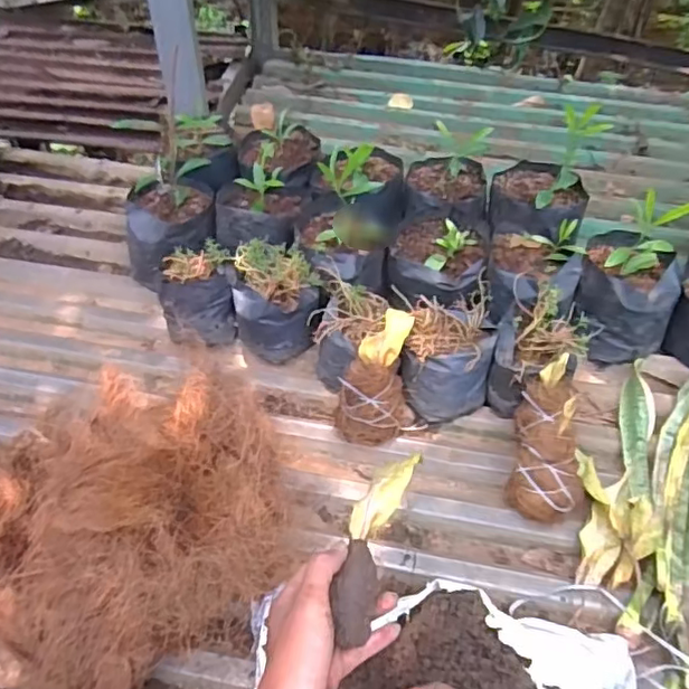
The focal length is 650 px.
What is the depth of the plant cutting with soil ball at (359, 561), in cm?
51.1
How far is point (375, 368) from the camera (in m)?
0.866
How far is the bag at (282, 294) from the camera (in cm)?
102.6
